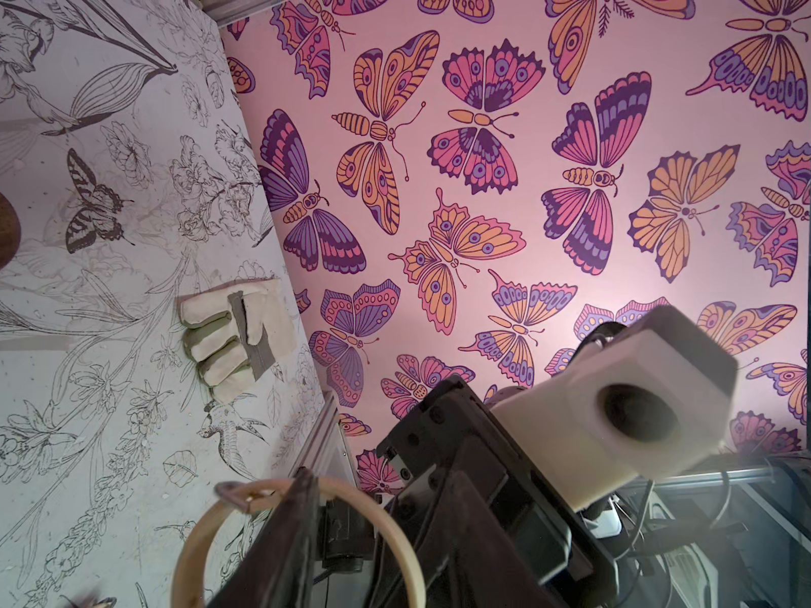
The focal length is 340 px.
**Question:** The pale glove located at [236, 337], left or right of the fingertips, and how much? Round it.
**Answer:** 21cm left, more or less.

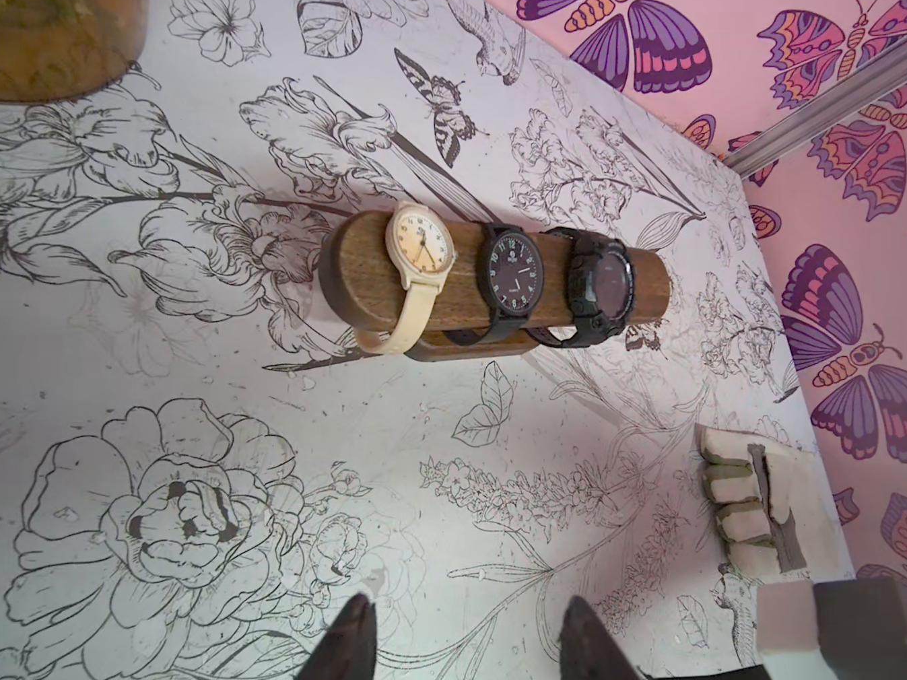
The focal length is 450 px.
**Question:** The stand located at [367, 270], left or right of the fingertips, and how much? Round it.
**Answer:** 4cm left, more or less.

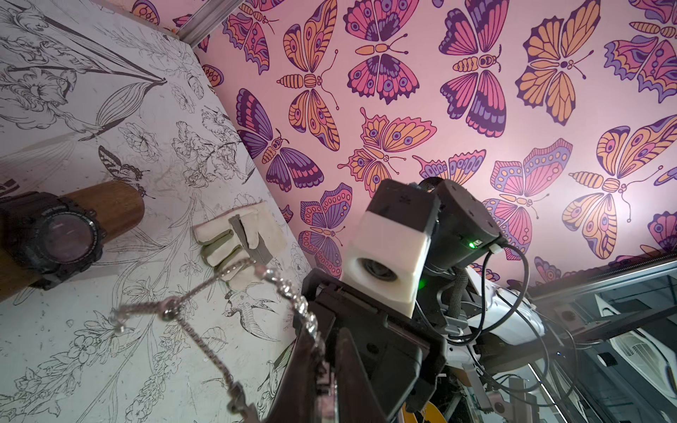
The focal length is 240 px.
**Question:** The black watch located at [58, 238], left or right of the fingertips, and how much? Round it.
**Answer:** 20cm left, more or less.

